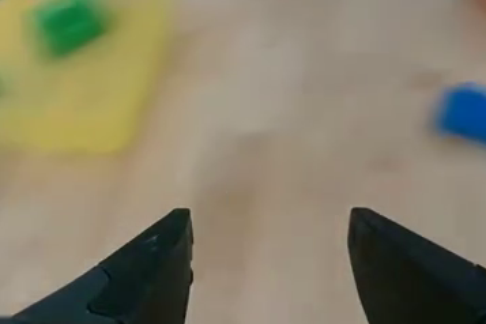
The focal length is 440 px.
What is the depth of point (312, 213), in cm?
29.6
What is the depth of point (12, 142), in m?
0.346
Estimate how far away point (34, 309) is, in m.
0.064
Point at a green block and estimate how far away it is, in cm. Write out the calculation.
Location: (70, 17)
Edge pixels: (41, 36), (101, 5)
Apparent size = sqrt((101 - 41)^2 + (36 - 5)^2) = 68 px
Actual size ≈ 5.8 cm
Depth = focal length * actual size / apparent size = 440 * 5.8 / 68 = 37.5 cm
